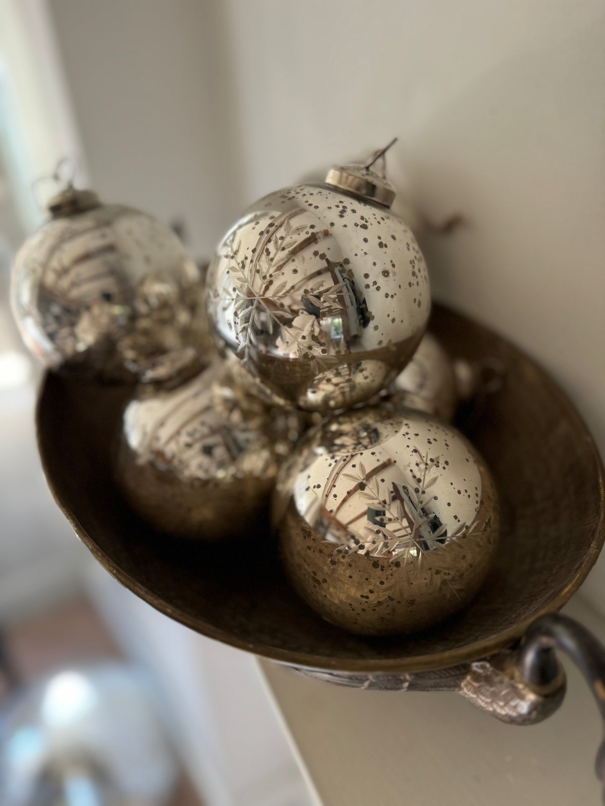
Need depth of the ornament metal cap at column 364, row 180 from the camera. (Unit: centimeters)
29.7 cm
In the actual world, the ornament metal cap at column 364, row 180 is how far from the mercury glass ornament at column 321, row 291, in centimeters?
5.3 cm
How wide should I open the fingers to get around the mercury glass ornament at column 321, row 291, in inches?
3.4 in
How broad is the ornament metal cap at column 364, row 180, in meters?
0.028 m
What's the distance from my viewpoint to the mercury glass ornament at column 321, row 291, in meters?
0.279 m
